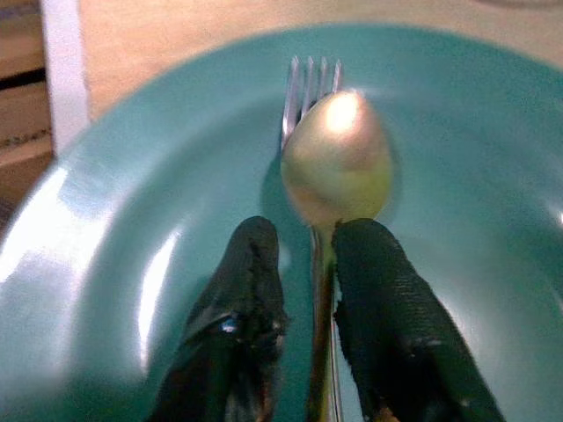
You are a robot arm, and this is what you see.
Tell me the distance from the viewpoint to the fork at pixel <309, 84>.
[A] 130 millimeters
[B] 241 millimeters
A
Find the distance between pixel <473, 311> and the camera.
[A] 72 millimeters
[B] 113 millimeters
B
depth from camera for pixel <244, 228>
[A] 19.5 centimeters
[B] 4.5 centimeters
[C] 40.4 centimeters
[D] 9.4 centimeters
D
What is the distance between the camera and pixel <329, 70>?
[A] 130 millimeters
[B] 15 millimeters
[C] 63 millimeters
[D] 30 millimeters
A
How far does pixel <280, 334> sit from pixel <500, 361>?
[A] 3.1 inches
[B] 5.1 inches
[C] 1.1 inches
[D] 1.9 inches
A
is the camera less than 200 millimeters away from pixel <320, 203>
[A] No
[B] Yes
B
